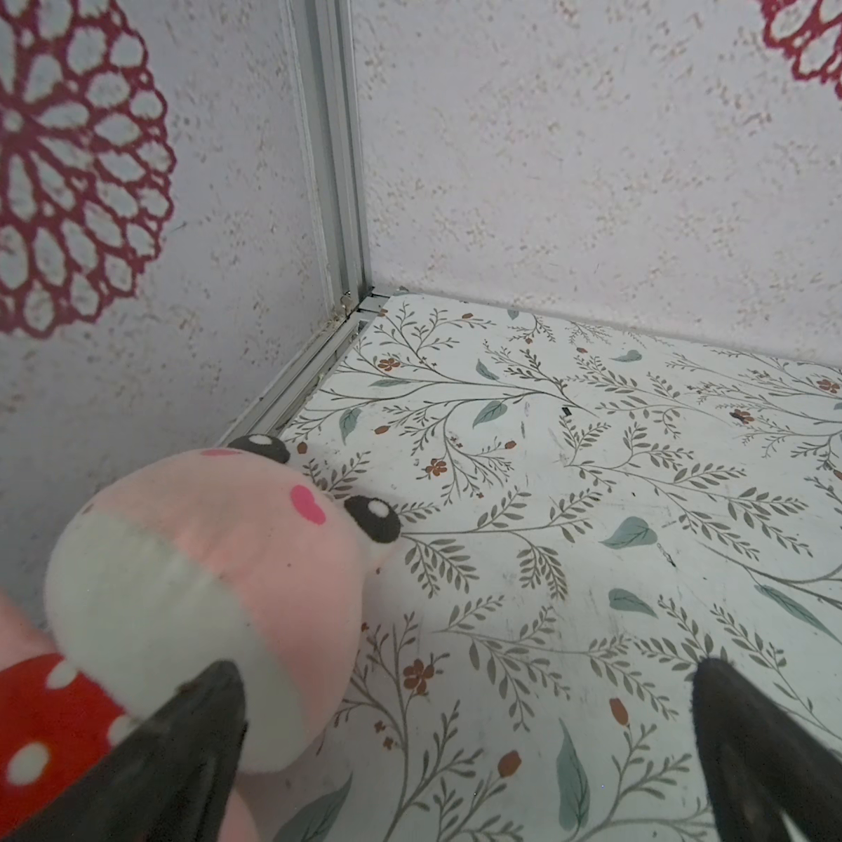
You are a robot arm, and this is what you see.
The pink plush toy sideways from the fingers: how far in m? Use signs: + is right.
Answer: -0.078
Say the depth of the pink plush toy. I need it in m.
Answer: 0.144
